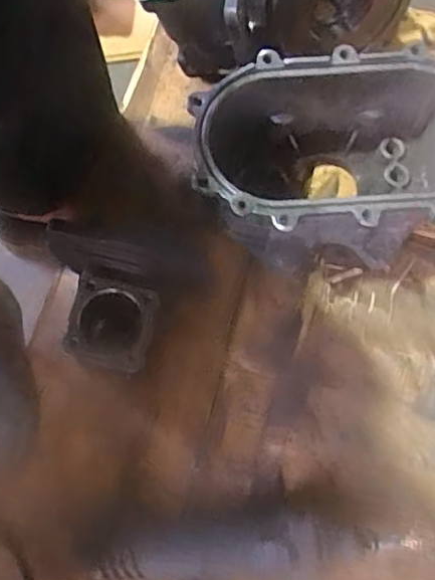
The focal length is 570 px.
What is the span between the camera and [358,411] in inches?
22.52

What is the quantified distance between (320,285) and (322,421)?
0.453ft

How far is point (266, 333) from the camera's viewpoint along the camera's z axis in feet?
1.943

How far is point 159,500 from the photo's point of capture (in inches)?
20.82

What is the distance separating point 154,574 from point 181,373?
0.189 m

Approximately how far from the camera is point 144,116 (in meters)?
0.649

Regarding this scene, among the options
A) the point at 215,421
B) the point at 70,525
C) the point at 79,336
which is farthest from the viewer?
the point at 215,421

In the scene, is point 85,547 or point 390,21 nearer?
point 85,547

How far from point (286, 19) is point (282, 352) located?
34.9cm

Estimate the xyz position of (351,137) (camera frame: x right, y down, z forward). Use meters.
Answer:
(0.138, -0.159, 0.610)

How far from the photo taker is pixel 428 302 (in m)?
0.603

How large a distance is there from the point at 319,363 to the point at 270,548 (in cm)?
18.8

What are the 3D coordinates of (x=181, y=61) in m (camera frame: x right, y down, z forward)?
(-0.043, -0.262, 0.658)

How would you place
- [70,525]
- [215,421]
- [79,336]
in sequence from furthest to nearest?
[215,421], [70,525], [79,336]

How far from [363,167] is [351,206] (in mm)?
152

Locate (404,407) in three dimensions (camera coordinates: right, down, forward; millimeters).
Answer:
(182, 116, 572)

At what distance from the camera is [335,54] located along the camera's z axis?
0.522 metres

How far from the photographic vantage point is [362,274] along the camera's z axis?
60.3cm

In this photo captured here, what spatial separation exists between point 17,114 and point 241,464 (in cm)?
38.3

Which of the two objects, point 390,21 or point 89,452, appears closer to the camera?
point 89,452

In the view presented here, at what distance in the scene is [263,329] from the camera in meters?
0.592

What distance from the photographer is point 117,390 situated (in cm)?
57.5

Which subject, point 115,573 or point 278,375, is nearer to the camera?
point 115,573
